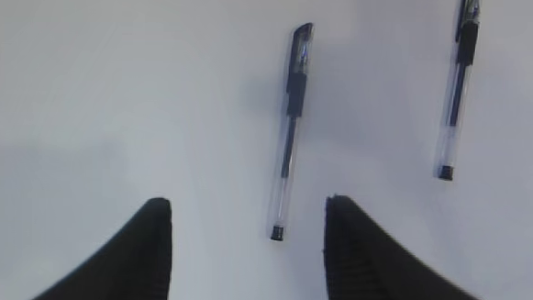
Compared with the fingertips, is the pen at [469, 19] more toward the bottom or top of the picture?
top
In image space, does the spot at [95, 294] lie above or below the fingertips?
below
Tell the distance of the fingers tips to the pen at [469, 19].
10.9 in
